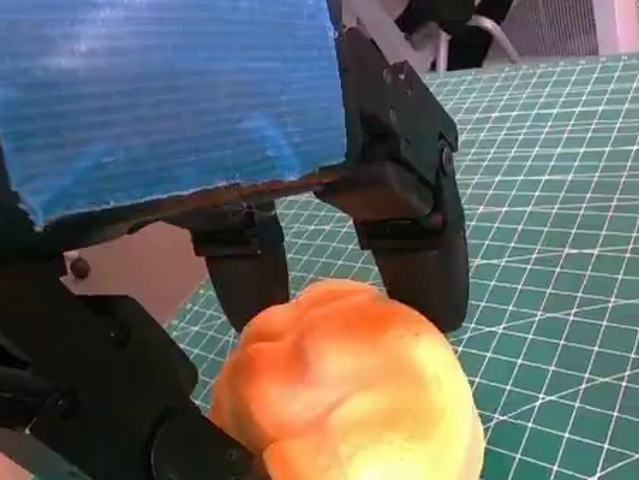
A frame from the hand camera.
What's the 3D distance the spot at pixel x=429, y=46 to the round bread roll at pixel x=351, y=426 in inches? 44.1
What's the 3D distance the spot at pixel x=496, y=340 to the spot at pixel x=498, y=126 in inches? 5.1
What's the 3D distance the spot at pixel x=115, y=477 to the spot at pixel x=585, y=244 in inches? 6.6
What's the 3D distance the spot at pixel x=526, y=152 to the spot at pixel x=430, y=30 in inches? 37.3
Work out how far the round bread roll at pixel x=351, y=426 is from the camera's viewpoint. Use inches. 4.4
